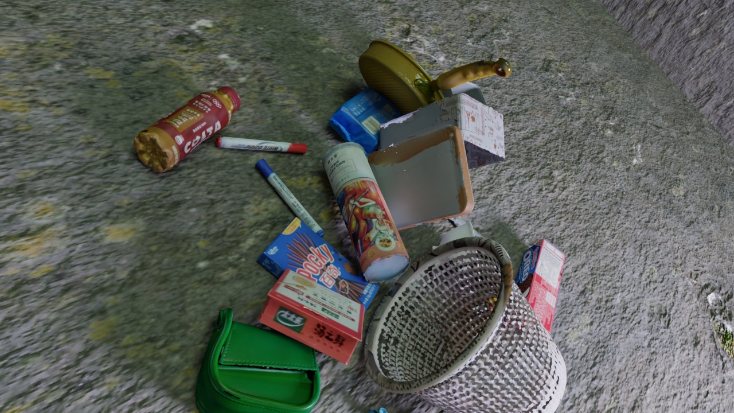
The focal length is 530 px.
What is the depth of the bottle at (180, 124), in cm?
72.4
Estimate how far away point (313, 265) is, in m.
0.702
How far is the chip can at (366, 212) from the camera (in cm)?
77.6
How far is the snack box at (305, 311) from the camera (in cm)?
61.4
